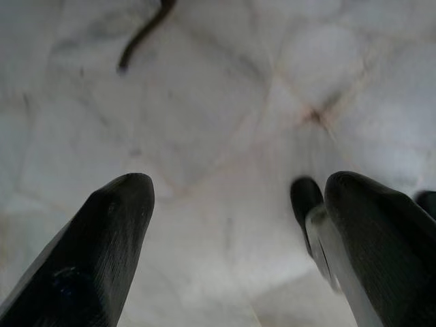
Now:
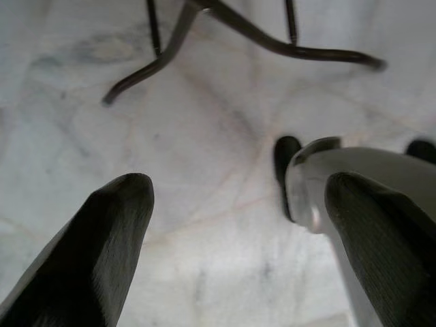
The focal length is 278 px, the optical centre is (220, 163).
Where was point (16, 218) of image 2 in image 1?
[47, 198]
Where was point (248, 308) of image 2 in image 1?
[280, 248]
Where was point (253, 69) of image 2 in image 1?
[252, 16]
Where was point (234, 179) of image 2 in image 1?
[248, 120]
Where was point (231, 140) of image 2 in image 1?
[240, 84]
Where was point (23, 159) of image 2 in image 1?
[49, 142]
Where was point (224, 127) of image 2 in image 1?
[232, 73]
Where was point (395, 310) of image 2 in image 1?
on the gripper
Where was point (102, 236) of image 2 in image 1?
on the gripper
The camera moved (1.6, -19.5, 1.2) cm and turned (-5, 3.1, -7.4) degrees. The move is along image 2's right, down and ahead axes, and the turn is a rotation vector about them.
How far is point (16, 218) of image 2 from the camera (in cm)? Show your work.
Match in image 1: (47, 198)
Lens distortion: small
With the camera's turn undone = (47, 198) rotated by (5, -3.1, 7.4) degrees = (24, 150)
Disparity in y = 150 - 218 = -68 px
Pixels from centre = 150 - 163 = -13 px
Depth = (focal length × move down - pixels from centre × move ahead) / disparity = (278 × (-19.5) - (-13) × 1.2) / (-68) = (-5421 - (-15.6)) / (-68) = -5405.4 / (-68) = 79.5 cm
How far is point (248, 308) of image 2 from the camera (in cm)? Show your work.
Match in image 1: (280, 248)
Lens distortion: small
With the camera's turn undone = (280, 248) rotated by (5, -3.1, 7.4) degrees = (254, 227)
Disparity in y = 227 - 308 = -81 px
Pixels from centre = 227 - 163 = 64 px
Depth = (focal length × move down - pixels from centre × move ahead) / disparity = (278 × (-19.5) - 64 × 1.2) / (-81) = (-5421 - 76.8) / (-81) = -5497.8 / (-81) = 67.9 cm
